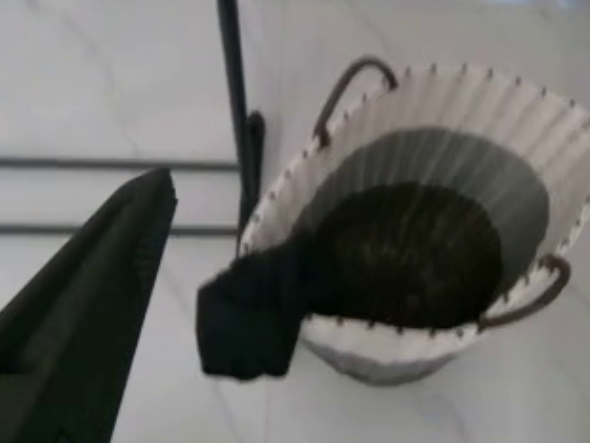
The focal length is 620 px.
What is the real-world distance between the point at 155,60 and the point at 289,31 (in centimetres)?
31.0

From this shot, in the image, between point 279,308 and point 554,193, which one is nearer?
point 279,308

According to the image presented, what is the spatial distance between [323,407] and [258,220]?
18.87 inches

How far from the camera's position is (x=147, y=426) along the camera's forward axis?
1.065m

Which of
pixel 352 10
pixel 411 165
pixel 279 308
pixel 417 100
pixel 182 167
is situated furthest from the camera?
pixel 352 10

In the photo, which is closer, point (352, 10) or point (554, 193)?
point (554, 193)

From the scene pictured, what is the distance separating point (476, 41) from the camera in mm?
1448

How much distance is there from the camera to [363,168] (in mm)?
975

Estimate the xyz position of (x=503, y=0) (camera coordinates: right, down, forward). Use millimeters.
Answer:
(533, -566, 1509)

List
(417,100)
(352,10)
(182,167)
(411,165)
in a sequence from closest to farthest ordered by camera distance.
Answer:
(417,100)
(411,165)
(182,167)
(352,10)

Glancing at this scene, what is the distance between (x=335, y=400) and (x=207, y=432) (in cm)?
22.1

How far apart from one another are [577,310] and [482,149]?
42.8 cm

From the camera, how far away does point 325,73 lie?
1379 millimetres

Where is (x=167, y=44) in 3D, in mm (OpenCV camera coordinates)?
(-285, -399, 1405)

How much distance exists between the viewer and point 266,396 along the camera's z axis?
42.41 inches

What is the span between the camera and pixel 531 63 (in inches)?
56.25

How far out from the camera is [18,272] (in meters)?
1.169

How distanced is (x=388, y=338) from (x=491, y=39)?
40.56 inches

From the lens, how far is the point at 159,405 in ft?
3.540

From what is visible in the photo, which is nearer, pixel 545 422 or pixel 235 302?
pixel 235 302

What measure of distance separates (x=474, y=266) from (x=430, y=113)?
1.085 feet

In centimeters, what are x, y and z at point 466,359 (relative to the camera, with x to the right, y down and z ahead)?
(31.3, 25.1, 110.0)

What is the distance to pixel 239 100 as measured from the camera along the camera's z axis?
901 mm
